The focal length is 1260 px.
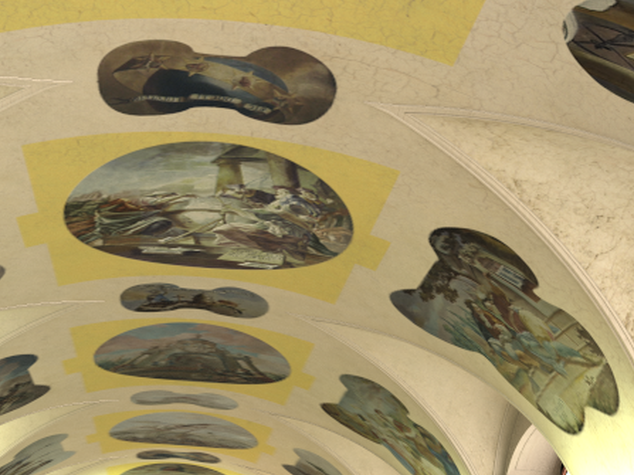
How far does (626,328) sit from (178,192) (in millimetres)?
5634

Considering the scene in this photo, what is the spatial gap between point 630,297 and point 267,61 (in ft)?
16.4

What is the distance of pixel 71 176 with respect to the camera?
15.0m

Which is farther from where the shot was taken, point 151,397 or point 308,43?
point 151,397

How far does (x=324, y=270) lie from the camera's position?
18.1 meters

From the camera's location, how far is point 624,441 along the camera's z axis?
15.7 meters

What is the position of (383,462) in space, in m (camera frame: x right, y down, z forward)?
(1.54, 5.17, 28.80)

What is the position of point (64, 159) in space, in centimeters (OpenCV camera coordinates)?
(-292, -91, 1454)

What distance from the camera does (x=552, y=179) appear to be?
44.6ft

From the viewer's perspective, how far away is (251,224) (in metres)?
16.9

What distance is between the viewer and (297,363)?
76.0 feet

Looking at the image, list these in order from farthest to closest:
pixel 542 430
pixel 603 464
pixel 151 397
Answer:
pixel 151 397 → pixel 542 430 → pixel 603 464

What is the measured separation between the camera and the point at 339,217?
16090 millimetres

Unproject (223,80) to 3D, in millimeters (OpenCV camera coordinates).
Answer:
(-960, -1588, 12993)

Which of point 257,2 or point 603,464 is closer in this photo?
point 257,2

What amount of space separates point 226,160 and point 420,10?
429 centimetres

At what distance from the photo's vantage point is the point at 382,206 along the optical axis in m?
15.4

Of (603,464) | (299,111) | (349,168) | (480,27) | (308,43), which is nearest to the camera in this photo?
(480,27)

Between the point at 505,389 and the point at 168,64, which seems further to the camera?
the point at 505,389

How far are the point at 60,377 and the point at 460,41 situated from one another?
14.9 metres

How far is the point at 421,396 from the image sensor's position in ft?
70.7

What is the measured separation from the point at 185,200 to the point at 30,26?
4.94 meters

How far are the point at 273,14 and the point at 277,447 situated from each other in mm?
20580
